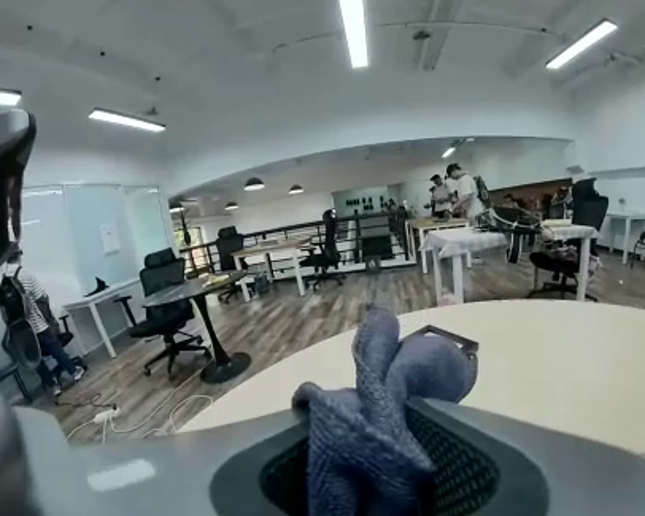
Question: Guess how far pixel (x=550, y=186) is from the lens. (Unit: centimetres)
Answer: Pixel (x=550, y=186) sits about 370.9 centimetres away.

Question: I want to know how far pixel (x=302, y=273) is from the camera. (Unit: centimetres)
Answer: Close to 439.8 centimetres.

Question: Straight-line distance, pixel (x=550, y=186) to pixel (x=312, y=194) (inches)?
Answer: I'd say 219.2 inches.

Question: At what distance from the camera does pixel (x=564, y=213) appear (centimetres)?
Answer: It's about 261.8 centimetres away.

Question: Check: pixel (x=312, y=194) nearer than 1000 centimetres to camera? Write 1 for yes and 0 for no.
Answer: 1

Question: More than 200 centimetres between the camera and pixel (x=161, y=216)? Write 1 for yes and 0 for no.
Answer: 1

